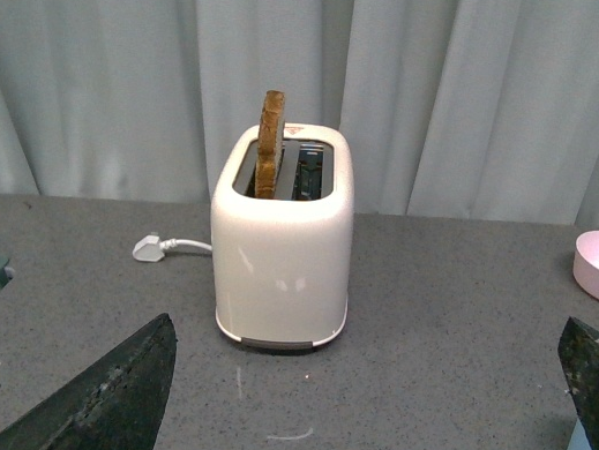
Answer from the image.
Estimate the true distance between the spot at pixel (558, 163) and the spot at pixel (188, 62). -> 538 mm
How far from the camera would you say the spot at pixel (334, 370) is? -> 441 mm
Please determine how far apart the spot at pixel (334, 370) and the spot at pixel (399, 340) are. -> 84 mm
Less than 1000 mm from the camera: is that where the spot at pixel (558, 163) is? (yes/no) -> yes
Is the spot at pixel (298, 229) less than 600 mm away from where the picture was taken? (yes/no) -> yes
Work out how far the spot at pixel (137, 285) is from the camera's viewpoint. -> 547 mm
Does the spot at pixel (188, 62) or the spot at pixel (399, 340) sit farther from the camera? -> the spot at pixel (188, 62)
